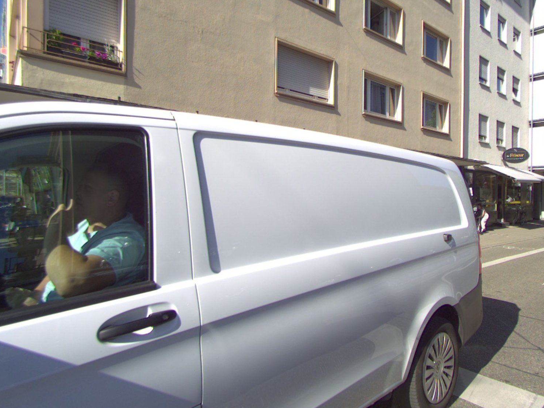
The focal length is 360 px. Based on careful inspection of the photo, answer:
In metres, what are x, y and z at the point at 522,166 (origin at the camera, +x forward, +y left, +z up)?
(20.44, -14.46, 2.10)

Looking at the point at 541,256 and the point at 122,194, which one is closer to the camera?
the point at 122,194

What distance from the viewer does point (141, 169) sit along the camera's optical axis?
1544 millimetres

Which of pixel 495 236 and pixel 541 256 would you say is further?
pixel 495 236

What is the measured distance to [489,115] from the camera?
18.1 m

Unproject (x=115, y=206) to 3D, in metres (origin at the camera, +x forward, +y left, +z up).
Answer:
(1.49, 0.63, -0.01)

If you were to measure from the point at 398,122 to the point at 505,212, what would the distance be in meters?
11.0

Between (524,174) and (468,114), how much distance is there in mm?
3851

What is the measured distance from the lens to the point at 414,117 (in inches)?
543

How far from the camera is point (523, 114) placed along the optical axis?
20.9 meters

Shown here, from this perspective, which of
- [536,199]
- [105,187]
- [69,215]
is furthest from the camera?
[536,199]

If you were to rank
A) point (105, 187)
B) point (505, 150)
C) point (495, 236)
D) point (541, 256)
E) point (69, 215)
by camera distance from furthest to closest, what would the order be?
1. point (505, 150)
2. point (495, 236)
3. point (541, 256)
4. point (105, 187)
5. point (69, 215)

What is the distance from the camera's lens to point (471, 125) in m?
16.7

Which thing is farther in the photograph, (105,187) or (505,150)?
(505,150)

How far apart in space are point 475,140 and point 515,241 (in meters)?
5.98

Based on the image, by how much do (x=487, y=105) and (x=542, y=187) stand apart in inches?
442

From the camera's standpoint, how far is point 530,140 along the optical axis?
2161 cm

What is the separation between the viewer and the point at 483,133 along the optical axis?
18462mm

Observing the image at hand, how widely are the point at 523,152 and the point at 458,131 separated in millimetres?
5333

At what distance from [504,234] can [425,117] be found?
5.86 meters

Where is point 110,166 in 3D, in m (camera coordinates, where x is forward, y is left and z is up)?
(1.39, 0.60, 0.14)

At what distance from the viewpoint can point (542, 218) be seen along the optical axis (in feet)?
78.9

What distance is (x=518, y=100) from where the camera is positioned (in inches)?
802
